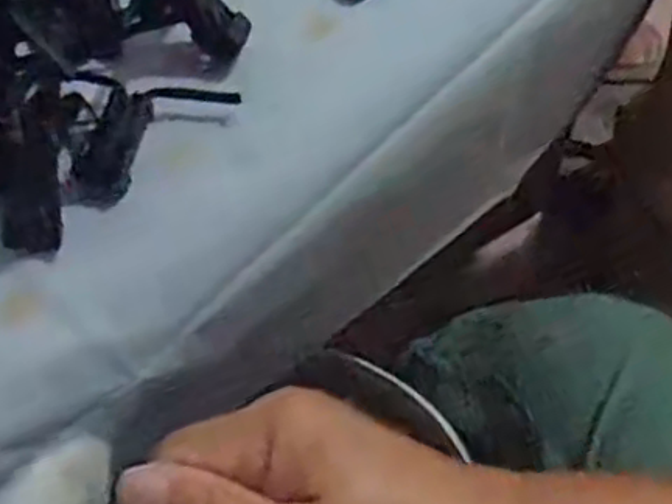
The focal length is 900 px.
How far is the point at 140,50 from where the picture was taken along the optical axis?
38.6cm

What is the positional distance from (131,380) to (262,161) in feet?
0.367

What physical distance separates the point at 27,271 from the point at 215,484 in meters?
0.136

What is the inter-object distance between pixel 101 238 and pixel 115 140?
1.63 inches

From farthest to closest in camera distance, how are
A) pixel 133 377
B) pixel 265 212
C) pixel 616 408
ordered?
1. pixel 616 408
2. pixel 265 212
3. pixel 133 377

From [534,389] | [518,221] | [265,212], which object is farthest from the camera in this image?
[518,221]

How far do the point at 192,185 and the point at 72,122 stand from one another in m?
0.053

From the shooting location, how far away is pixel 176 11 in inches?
14.75

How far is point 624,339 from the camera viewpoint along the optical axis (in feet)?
1.617

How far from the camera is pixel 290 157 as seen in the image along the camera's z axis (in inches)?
15.73

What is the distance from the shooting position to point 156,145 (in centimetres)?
36.8

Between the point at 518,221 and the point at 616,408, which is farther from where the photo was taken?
the point at 518,221

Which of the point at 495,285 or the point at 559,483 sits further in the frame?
the point at 495,285

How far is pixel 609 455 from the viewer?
18.24 inches

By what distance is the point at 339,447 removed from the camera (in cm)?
25.1

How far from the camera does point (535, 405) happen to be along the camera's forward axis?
20.33 inches

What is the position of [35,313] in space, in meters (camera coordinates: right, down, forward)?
(-0.111, 0.023, 0.334)

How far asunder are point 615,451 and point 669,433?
0.094 ft

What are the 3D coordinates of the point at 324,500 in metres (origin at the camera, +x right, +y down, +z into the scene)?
(-0.003, 0.067, 0.240)

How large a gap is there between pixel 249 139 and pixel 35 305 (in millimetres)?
115

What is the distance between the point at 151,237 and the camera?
1.174 ft

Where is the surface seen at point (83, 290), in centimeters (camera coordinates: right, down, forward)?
(-9.5, 1.4, 34.0)

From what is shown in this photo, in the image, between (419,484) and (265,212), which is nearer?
(419,484)
